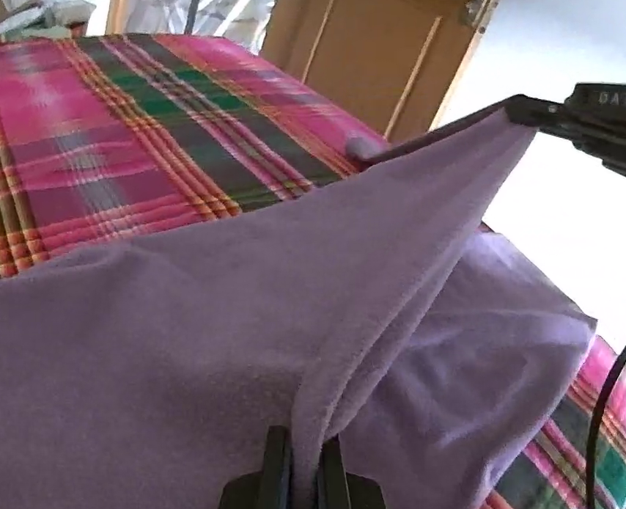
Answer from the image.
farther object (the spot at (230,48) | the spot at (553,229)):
the spot at (553,229)
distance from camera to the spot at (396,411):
21 cm
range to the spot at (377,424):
20 cm
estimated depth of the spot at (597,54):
112 cm
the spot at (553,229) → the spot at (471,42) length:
69 cm
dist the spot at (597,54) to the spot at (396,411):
144 cm
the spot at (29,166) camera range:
27 cm
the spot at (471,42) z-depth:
120 cm
